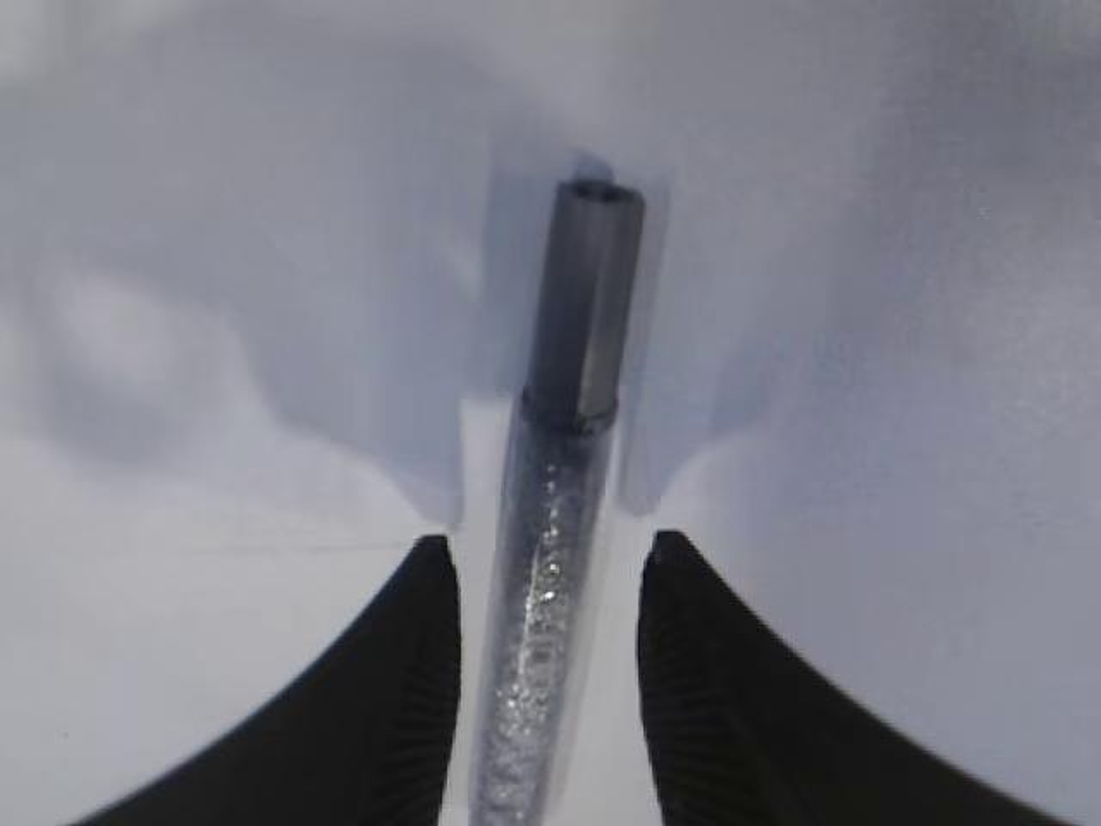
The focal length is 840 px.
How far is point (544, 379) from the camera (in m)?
0.115
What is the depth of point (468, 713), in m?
0.157
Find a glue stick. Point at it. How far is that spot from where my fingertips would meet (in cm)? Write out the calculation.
Where the fingertips would meet: pixel (545, 557), depth ≈ 12.1 cm
Glue stick: pixel (547, 639), depth ≈ 13.8 cm
Ahead = object depth − fingertip depth = 13.8 − 12.1 = 1.7 cm
Right of the fingertips ≈ 0.0 cm
Down from the fingertips ≈ 1.7 cm
Straight-line distance = √(ahead² + right² + down²) = √(1.7² + 0.0² + 1.7²) = 2.4 cm
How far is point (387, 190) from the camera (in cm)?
11.3
